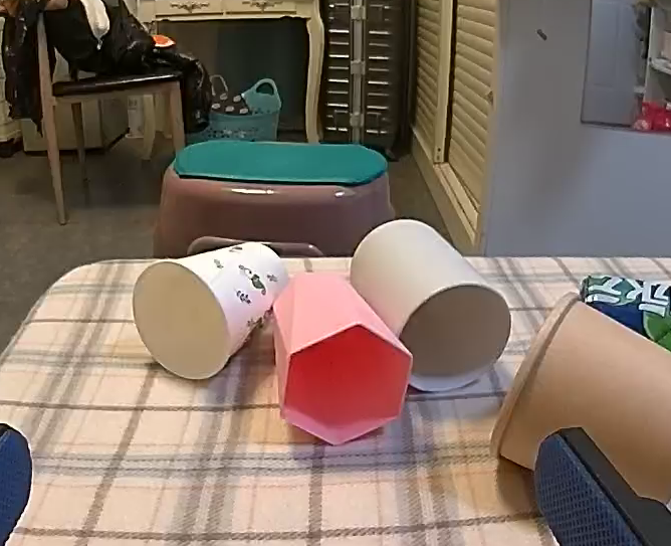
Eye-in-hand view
can see the white patterned cup ... Yep.
plain white cup pixel ... (431,305)
the spot at (525,418) or the spot at (172,193) in front ... The spot at (525,418).
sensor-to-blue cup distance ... Not visible.
the spot at (549,403) z-depth ... 9.8 in.
purple stool visible ... Yep.
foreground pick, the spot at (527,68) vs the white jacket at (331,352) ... Not in frame.
